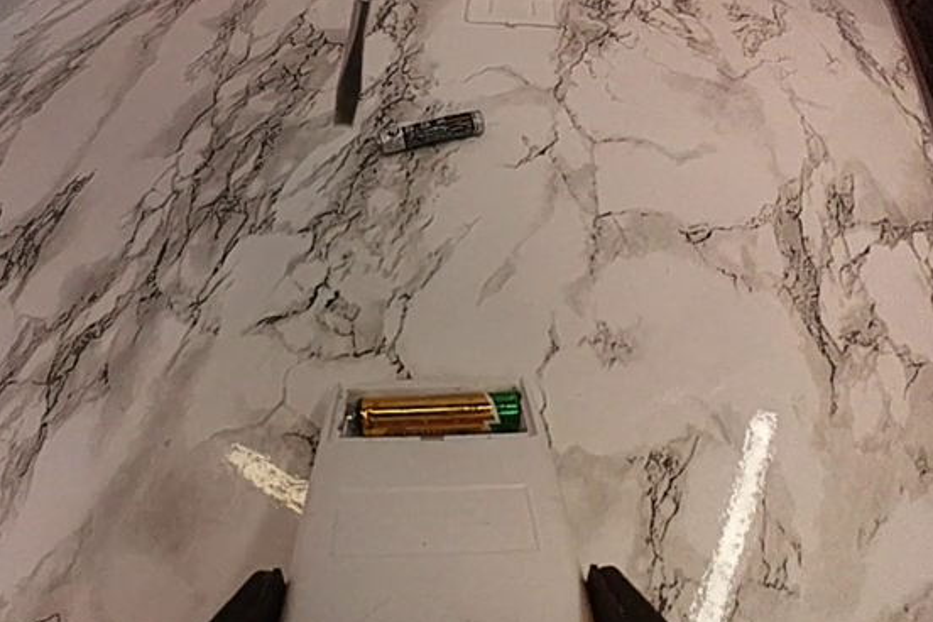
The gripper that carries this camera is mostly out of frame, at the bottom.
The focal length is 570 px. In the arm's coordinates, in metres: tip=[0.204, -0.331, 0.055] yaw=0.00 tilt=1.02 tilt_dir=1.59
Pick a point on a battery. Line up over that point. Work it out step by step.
Battery: pixel (443, 414)
Going straight down, the gripper lands at: (435, 601)
Error right in the image ≈ 0.001 m
Error up in the image ≈ 0.051 m
Image right, in the arm's axes = (cos(yaw), sin(yaw)) = (cos(0.00), sin(0.00)) = (1.000, 0.000)
Image up, in the arm's axes = (-sin(yaw), cos(yaw)) = (0.000, 1.000)
Move = error right × image right + error up × image up = 0.001 × (1.000, 0.000) + 0.051 × (0.000, 1.000) = (0.001, 0.051) m
New position = tip + move = (0.204, -0.331) + (0.001, 0.051) = (0.205, -0.280) m
Distance to move = √(0.001² + 0.051²) = 0.051 m
Already lined up (within 0.02 m)? 0.051 ≥ 0.02, so no
